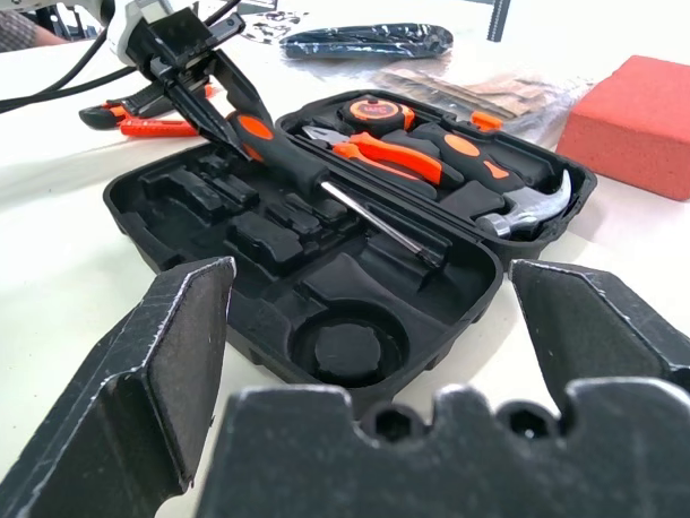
Distance from the surface at (x=153, y=186) to the surface at (x=164, y=340)?
A. 13.1 centimetres
B. 28.0 centimetres
C. 127.6 centimetres
D. 59.7 centimetres
Answer: B. 28.0 centimetres
Quick one: depth of the surface at (x=464, y=272)?
A. 40.5 centimetres
B. 17.0 centimetres
C. 26.2 centimetres
Answer: C. 26.2 centimetres
Which is more close to camera, the surface at (x=164, y=340) or the surface at (x=451, y=59)?
A. the surface at (x=451, y=59)
B. the surface at (x=164, y=340)
Answer: B. the surface at (x=164, y=340)
Say the depth of the surface at (x=181, y=96).
A. 30.4 centimetres
B. 21.0 centimetres
Answer: A. 30.4 centimetres
camera to the surface at (x=158, y=292) longer than camera to the surface at (x=153, y=186)?
A. No
B. Yes
Answer: A. No
Length of the straight line joining the surface at (x=181, y=96) and the surface at (x=451, y=59)?
A. 40.0 centimetres
B. 22.5 centimetres
Answer: A. 40.0 centimetres
Guess how far the surface at (x=488, y=326) is from the lens.
A. 25.4 centimetres
B. 63.9 centimetres
C. 40.3 centimetres
D. 101.3 centimetres
Answer: A. 25.4 centimetres
